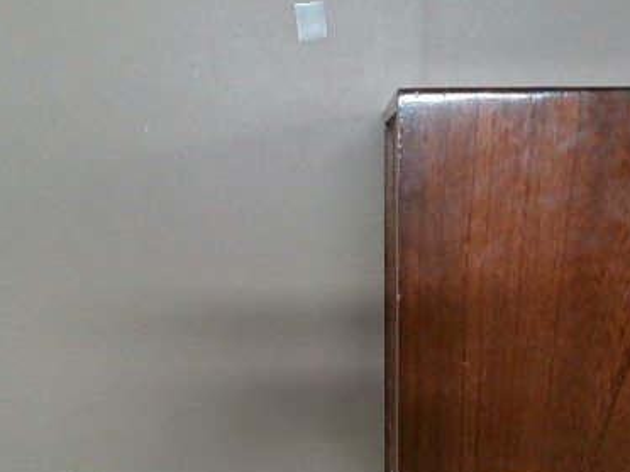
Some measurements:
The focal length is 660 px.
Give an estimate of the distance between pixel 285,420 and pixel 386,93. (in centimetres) My estimate is 30.0 cm.
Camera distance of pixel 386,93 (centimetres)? The camera is 54.9 cm from pixel 386,93.
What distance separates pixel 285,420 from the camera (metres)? 0.589 m or so.
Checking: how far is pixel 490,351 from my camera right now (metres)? 0.360 m from the camera.
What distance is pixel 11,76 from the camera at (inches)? Maybe 22.2 in.
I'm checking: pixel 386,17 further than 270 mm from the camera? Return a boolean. True
